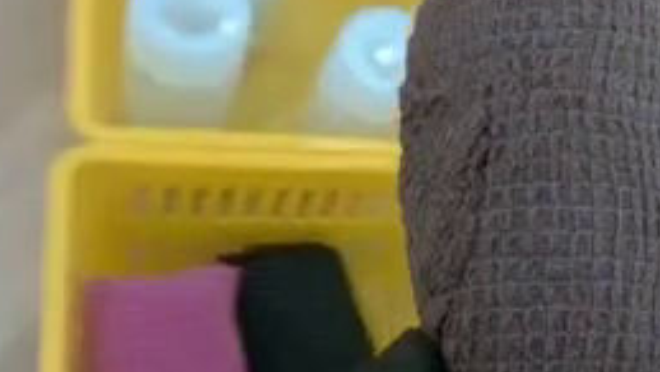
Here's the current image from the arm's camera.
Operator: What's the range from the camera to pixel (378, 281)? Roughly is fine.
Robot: Around 256 mm.
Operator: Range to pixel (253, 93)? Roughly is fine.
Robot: Maybe 289 mm.
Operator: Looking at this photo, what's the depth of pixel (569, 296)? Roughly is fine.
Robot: 87 mm, roughly.
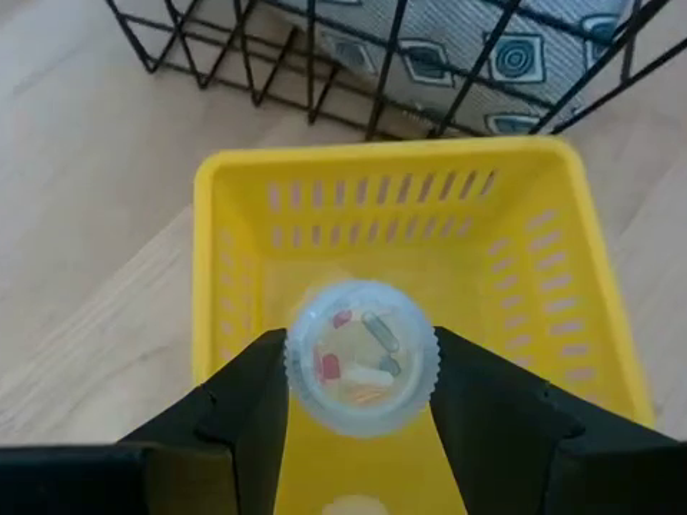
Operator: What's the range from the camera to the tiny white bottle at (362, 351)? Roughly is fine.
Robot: Around 97 mm.
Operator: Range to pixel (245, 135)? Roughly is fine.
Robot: Maybe 190 mm.
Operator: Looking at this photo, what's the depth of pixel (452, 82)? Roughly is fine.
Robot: 153 mm, roughly.
